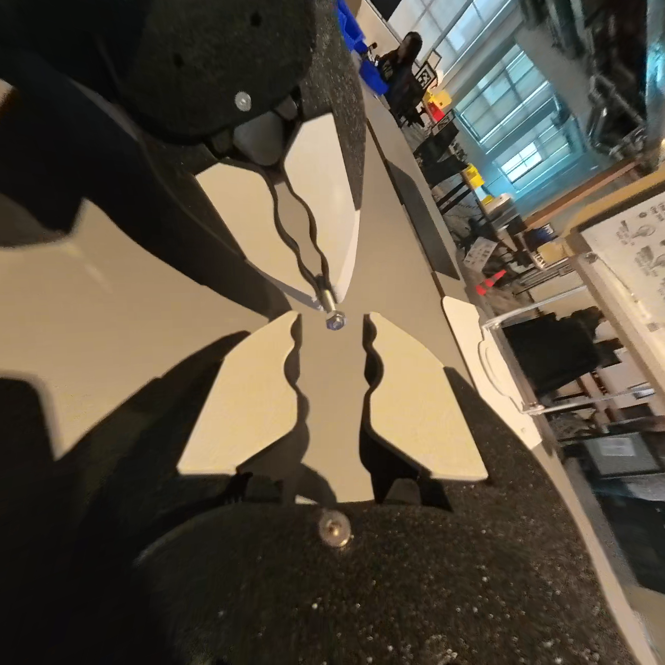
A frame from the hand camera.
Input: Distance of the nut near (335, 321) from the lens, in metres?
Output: It's 0.142 metres away.
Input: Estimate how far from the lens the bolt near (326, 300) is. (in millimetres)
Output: 154 millimetres or so.
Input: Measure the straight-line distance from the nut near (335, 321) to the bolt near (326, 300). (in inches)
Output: Straight line: 0.7 inches.
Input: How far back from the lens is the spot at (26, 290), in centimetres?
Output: 11.9 centimetres.
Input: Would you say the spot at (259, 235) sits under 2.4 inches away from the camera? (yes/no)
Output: No
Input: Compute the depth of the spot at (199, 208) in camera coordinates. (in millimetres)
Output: Somewhere near 125 millimetres.
